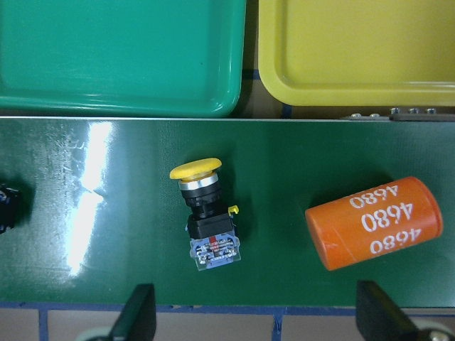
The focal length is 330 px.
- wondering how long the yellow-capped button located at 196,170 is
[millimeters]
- 37 mm, roughly.
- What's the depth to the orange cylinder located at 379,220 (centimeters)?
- Depth: 21.8 cm.
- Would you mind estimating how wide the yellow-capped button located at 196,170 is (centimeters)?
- Around 1.3 cm across.
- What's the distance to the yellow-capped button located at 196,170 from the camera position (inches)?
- About 9.0 in.
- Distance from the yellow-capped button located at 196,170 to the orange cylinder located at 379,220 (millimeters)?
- Around 127 mm, point to point.
